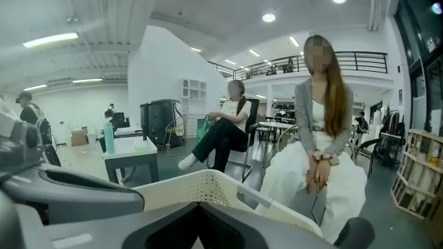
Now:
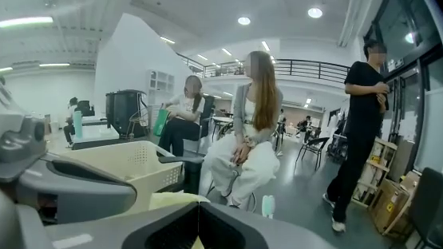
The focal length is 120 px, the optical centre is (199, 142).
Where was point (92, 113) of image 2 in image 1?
[128, 125]
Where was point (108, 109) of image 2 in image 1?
[143, 120]
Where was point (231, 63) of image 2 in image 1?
[260, 64]
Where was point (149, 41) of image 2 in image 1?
[177, 51]
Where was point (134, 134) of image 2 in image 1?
[170, 144]
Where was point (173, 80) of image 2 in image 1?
[206, 87]
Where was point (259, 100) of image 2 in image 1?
[331, 100]
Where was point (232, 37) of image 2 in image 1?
[258, 36]
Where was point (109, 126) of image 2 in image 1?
[145, 138]
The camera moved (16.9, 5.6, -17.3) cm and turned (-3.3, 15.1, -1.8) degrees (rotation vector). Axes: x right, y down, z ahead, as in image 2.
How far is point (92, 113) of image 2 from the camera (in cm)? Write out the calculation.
Same point in image 1: (128, 125)
Lens distortion: too large to triangulate
Depth ≈ 221.9 cm
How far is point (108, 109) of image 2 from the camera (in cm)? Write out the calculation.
Same point in image 1: (143, 120)
Lens distortion: too large to triangulate
Depth ≈ 236.8 cm
